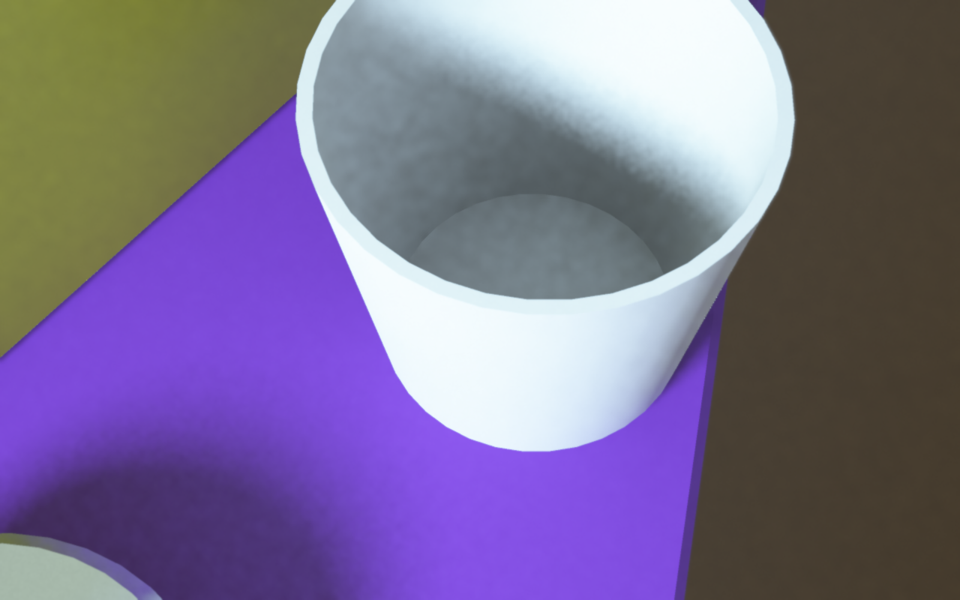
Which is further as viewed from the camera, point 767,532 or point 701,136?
point 767,532

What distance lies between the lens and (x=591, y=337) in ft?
1.340

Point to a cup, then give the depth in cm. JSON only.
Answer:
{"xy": [542, 193], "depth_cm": 49.6}

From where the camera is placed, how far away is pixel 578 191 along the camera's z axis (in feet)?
1.618

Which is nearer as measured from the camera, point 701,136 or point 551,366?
point 551,366

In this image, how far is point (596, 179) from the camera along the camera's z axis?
48.9 centimetres

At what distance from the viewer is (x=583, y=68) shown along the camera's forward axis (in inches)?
18.41

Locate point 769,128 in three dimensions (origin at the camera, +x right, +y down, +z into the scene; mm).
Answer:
(53, -32, 422)

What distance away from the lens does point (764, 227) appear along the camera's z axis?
1597mm

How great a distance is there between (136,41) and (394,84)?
0.167 ft

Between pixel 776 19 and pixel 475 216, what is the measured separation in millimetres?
1234

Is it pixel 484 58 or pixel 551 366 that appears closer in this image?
pixel 551 366

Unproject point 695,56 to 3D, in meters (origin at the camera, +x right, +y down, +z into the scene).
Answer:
(0.042, -0.047, 0.448)

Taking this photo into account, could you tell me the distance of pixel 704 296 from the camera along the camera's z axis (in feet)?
1.376

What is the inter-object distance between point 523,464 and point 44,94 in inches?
4.76

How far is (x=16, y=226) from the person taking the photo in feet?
1.480

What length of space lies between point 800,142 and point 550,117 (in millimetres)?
1178

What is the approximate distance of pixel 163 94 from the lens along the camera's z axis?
18.36 inches
